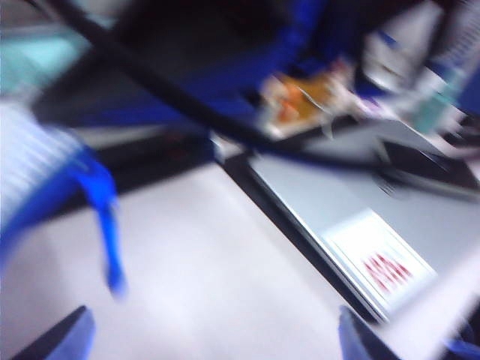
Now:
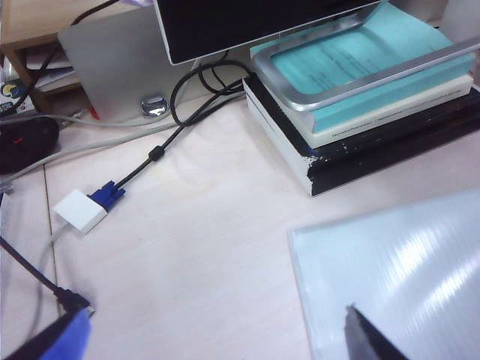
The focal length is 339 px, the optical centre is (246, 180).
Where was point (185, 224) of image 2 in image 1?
out of view
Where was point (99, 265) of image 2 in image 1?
out of view
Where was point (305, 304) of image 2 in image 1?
out of view
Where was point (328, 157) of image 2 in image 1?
out of view
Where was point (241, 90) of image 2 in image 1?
out of view
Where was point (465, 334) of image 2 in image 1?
out of view
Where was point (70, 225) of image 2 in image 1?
out of view
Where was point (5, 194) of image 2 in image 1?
out of view
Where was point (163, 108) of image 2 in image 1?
out of view
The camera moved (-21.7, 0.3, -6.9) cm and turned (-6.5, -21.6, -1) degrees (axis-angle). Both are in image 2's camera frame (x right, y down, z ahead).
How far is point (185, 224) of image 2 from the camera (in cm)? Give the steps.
Match in image 1: out of view, so can't triangulate
Estimated depth ≈ 42.7 cm
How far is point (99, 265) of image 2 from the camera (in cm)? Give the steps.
Match in image 1: out of view, so can't triangulate
Estimated depth ≈ 39.9 cm
